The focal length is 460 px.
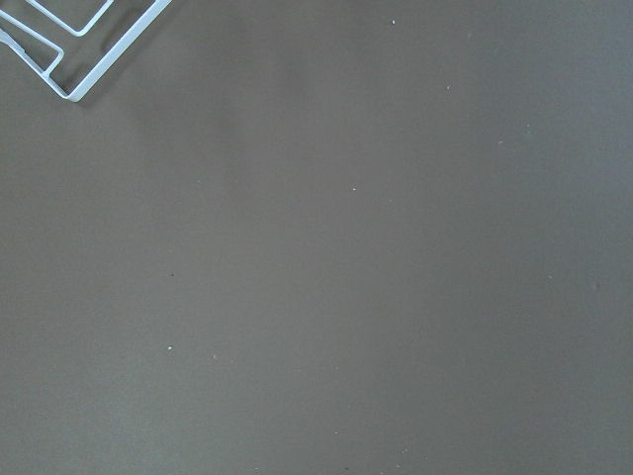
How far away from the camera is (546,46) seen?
35.6 centimetres

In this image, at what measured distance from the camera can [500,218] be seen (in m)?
0.371

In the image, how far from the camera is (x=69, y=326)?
0.380 meters

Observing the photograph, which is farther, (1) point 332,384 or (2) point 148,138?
(1) point 332,384

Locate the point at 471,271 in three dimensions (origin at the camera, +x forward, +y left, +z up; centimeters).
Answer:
(37.6, -12.6, -2.6)

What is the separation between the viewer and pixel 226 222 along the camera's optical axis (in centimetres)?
37.1

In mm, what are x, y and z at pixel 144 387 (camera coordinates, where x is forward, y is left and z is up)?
(387, 145, -124)

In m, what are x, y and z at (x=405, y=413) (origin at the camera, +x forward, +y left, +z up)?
(0.390, -0.075, -0.147)

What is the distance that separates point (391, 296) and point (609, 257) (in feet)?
0.595

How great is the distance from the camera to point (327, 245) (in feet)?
1.226

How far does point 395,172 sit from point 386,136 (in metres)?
0.030

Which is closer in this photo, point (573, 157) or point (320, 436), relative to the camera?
point (573, 157)

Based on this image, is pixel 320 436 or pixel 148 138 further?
pixel 320 436

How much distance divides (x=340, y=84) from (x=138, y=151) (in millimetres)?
168

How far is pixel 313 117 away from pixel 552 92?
0.189m

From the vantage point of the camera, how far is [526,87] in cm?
36.0

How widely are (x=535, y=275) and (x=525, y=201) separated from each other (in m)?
0.062

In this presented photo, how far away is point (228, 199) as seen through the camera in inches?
14.53

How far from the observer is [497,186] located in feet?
1.209

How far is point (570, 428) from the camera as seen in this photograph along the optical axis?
0.392m

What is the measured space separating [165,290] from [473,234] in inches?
10.03
